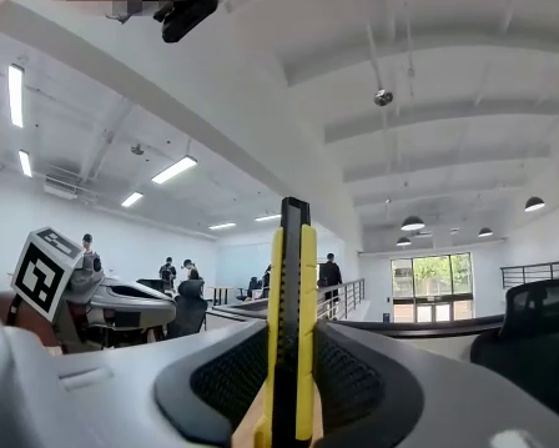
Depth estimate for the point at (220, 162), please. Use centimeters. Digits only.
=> 424.5
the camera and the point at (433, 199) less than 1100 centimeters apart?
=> yep
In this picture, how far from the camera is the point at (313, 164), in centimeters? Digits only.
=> 289.9
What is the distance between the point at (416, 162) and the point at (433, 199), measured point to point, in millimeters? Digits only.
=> 1913
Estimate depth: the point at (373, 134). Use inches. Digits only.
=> 123.7
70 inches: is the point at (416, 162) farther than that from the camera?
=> yep
